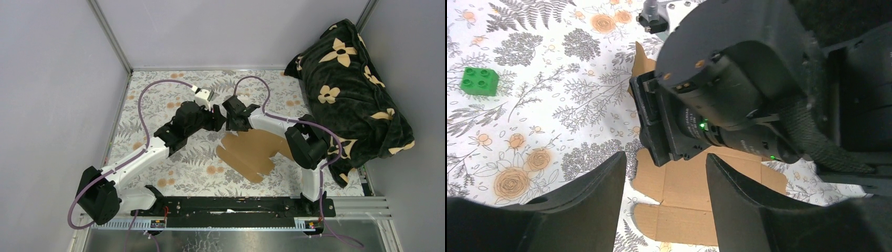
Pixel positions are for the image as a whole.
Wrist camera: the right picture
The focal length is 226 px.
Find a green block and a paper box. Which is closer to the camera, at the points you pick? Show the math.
Green block: pixel (479, 80), depth ~ 29.3 cm
Paper box: pixel (683, 197), depth ~ 34.2 cm
Comparison: 29.3 < 34.2
Answer: green block
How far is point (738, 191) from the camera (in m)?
0.084
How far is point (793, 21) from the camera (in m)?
0.104
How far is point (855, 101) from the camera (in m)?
0.114
